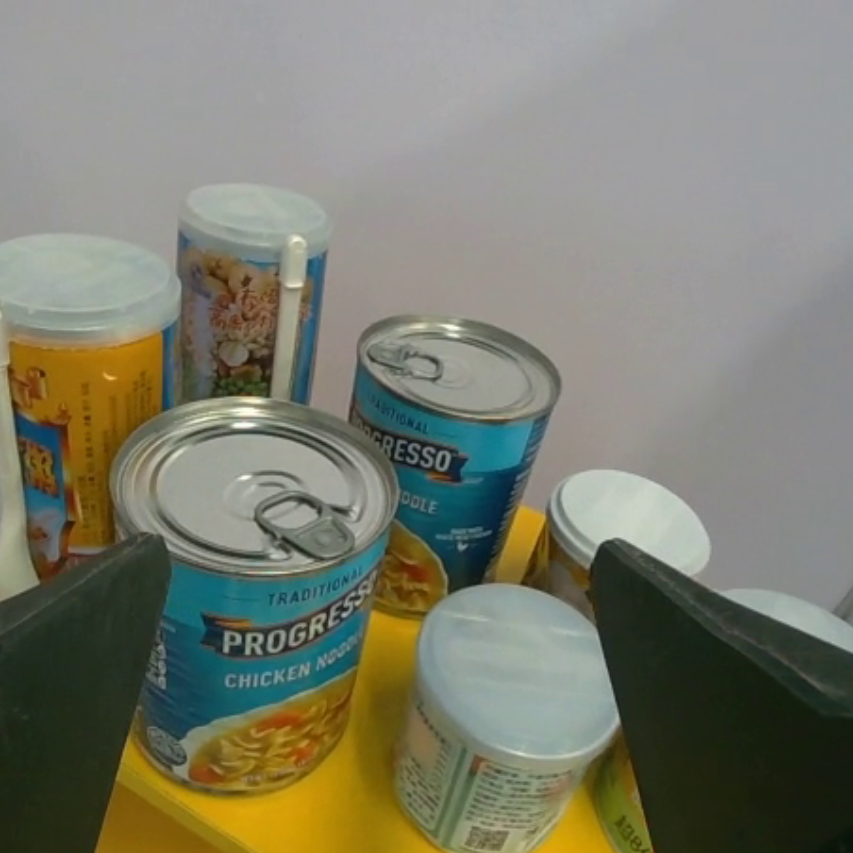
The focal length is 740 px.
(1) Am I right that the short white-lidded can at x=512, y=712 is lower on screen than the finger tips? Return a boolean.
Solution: true
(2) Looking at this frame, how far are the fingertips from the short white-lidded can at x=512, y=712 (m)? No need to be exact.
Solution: 0.10
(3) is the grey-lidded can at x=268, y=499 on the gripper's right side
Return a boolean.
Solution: false
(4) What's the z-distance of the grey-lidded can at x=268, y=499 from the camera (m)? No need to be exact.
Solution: 0.22
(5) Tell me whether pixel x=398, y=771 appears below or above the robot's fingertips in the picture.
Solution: below
